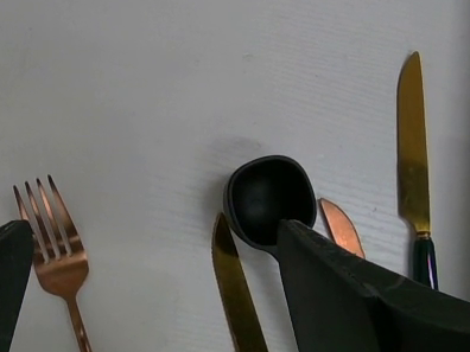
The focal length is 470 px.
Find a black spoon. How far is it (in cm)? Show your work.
Pixel: (271, 200)
Edges: (233, 230), (306, 173)
Size in pixels = √((306 − 233)² + (230 − 173)²) = 93 px
Physical size ≈ 4.7 cm
Depth = focal length × physical size / size in pixels = 470 × 4.7 / 93 = 23.8 cm
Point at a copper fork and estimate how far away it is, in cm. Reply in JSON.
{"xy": [68, 273], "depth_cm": 23.9}
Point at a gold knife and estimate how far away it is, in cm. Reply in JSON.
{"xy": [245, 328], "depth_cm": 24.4}
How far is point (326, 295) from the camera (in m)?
0.10
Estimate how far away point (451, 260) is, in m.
0.26
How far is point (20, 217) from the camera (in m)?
0.24
